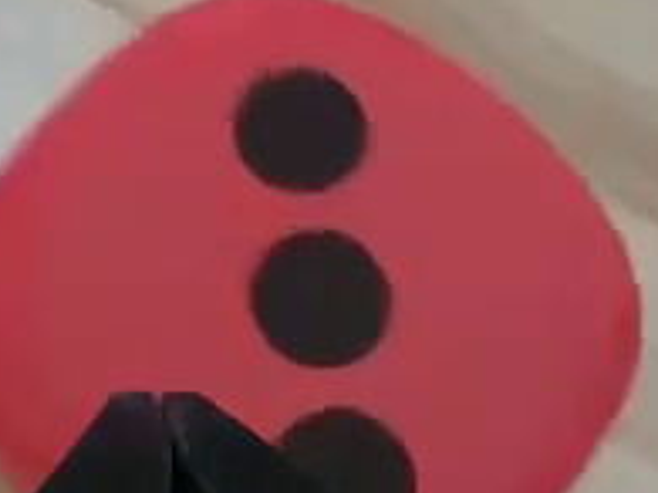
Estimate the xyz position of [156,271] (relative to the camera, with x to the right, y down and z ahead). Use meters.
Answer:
(-0.021, 0.003, 0.131)

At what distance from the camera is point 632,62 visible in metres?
0.249

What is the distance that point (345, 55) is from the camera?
5.72 inches

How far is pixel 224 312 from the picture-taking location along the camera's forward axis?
13.2cm

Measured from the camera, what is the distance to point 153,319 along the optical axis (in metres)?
0.130

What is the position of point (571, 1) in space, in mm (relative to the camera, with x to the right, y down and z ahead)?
(49, -52, 250)

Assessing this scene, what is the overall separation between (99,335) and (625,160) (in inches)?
5.68

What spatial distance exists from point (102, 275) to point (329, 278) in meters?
0.027

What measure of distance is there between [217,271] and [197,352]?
1.0 centimetres

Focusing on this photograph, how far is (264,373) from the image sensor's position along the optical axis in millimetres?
131

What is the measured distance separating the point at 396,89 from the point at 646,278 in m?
0.108

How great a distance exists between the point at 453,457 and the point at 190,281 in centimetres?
3.6

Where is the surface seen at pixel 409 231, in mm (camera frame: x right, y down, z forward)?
(9, -2, 139)

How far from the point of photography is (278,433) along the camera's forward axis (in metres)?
0.129

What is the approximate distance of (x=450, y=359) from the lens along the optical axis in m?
0.136

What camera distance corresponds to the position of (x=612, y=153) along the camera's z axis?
24.2 centimetres

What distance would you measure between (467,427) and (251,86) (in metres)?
0.049

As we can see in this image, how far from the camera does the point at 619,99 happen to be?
9.68 inches
